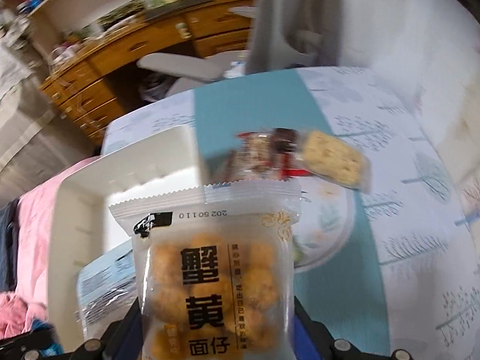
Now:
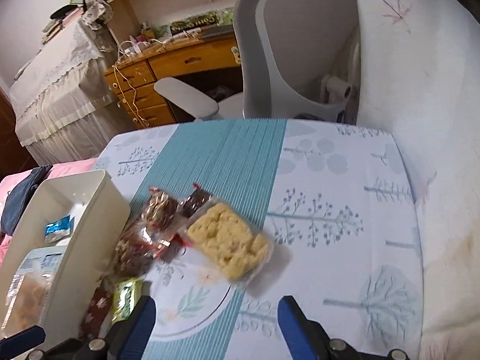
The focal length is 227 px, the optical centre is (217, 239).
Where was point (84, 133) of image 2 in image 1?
[33, 159]
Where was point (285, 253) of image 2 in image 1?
[364, 159]
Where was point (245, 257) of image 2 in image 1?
[355, 164]
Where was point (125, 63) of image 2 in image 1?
[63, 69]
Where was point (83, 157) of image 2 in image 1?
[37, 186]
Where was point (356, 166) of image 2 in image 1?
[365, 94]
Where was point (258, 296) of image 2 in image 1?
[369, 192]
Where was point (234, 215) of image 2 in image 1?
[331, 137]
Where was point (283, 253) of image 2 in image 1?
[363, 159]
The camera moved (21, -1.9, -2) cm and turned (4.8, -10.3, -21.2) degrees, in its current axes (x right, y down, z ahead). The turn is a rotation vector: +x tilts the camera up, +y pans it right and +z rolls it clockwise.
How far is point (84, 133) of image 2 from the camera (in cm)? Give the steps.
Same point in image 1: (33, 159)
Lens distortion: too large to triangulate
Estimated depth ≈ 128.7 cm
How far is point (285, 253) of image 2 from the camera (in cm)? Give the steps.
Same point in image 1: (364, 159)
Lens distortion: too large to triangulate
Estimated depth ≈ 24.8 cm
